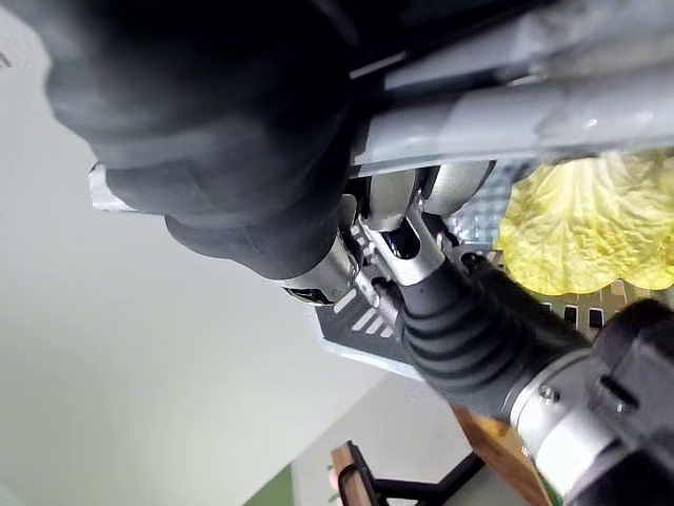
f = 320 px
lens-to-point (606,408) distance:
117 mm.
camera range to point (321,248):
83 mm.
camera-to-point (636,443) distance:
100 mm.
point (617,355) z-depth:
138 mm.
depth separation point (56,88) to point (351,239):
68 mm.
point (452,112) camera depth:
64 mm.
